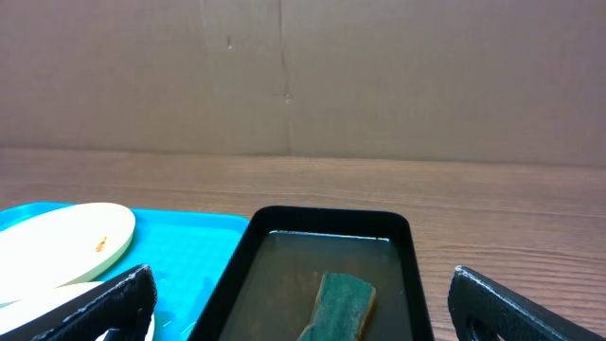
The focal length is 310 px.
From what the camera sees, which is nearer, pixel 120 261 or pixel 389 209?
pixel 120 261

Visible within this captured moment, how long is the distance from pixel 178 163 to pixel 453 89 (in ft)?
1.81

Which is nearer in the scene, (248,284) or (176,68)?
(248,284)

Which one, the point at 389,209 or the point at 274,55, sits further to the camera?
the point at 274,55

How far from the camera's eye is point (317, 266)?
34.7cm

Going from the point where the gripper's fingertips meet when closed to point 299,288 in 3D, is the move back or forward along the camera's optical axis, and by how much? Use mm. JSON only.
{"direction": "forward", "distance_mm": 225}

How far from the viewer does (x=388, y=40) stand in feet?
1.72

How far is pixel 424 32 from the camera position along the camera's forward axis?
0.51 meters

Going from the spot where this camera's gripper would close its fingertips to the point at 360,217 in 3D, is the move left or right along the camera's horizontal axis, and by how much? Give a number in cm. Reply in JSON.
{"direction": "right", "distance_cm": 7.4}

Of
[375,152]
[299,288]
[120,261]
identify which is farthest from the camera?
[375,152]

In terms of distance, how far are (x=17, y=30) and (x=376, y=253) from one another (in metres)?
0.84

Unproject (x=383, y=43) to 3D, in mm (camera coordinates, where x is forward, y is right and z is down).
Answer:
(527, 143, -217)

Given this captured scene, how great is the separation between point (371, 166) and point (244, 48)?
1.071 ft

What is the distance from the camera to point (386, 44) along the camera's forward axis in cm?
52.8

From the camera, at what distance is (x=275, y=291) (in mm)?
317

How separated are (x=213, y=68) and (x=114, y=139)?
32.2 cm

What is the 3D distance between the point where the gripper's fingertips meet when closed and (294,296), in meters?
0.24

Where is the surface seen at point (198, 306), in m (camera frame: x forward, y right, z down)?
(0.307, -0.102, 0.138)

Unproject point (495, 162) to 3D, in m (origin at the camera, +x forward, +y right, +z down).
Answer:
(0.580, 0.372, -0.013)

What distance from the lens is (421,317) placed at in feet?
0.84

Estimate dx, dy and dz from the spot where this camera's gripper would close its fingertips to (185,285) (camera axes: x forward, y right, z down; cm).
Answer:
(23.8, -12.5, 9.2)

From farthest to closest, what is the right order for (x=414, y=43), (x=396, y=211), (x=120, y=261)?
(x=414, y=43)
(x=396, y=211)
(x=120, y=261)

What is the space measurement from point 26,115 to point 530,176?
109.9cm

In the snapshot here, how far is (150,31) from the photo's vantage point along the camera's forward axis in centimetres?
59.3

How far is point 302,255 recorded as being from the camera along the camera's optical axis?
0.36 metres

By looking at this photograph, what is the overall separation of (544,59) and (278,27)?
44.5 cm

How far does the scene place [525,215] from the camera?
42.2 cm
